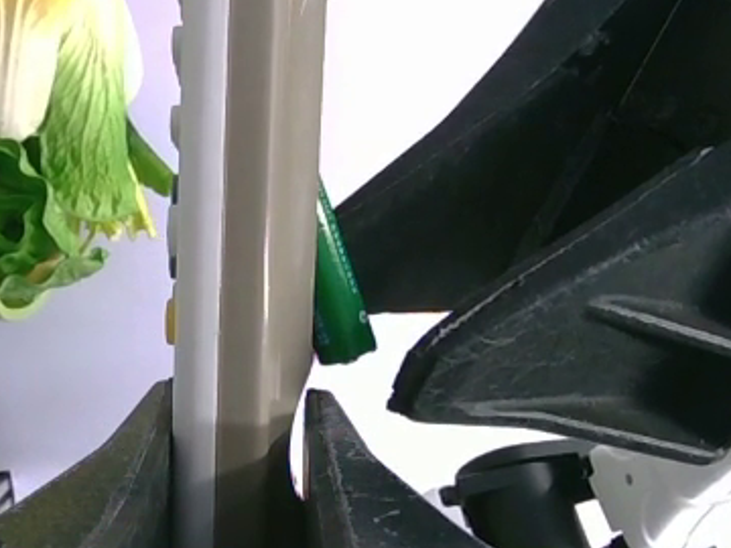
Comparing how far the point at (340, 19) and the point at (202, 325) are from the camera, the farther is the point at (340, 19).
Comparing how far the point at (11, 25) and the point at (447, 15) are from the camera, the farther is the point at (447, 15).
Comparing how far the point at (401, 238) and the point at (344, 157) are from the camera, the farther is the point at (344, 157).
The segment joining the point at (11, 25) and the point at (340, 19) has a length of 39 centimeters.
